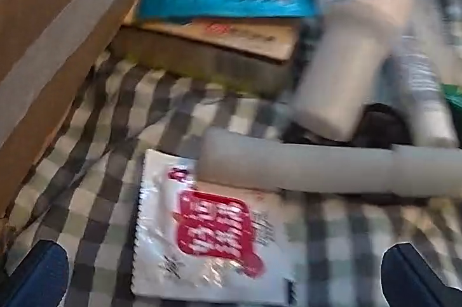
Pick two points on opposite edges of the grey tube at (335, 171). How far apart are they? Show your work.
Physical size: about 2.1 cm
Endpoints: (334, 194), (338, 146)
Size in the image = sqrt((338 - 334)^2 + (194 - 146)^2) = 48 px
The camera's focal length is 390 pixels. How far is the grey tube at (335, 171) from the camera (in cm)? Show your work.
Depth = focal length * physical size / size in the image = 390 * 2.1 / 48 = 17.1 cm
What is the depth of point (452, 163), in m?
0.160
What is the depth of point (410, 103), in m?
0.175
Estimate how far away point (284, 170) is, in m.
0.168
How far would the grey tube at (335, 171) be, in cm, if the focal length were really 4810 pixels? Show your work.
Depth = focal length * physical size / size in the image = 4810 * 2.1 / 48 = 210.4 cm
